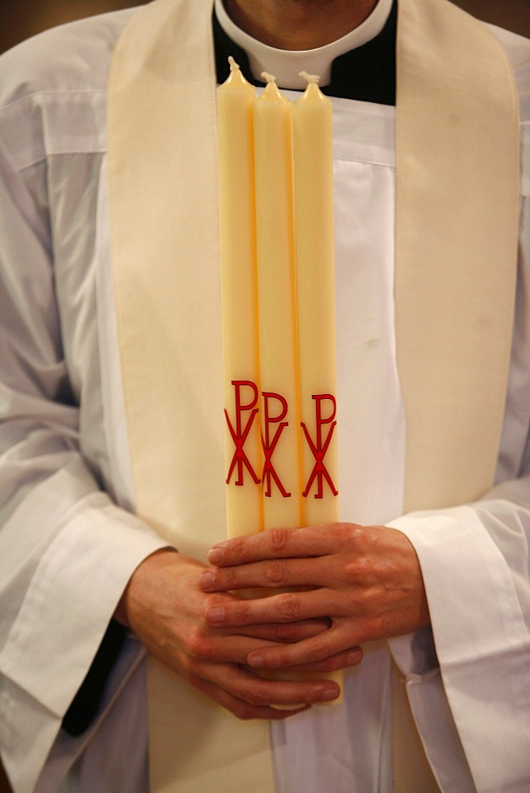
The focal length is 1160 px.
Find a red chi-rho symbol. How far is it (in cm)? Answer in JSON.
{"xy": [242, 430], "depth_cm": 75.1}
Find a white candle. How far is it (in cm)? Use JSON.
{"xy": [241, 304], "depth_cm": 73.4}
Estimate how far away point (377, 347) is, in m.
0.969
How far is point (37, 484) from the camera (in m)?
0.993
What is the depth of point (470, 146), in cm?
99.5
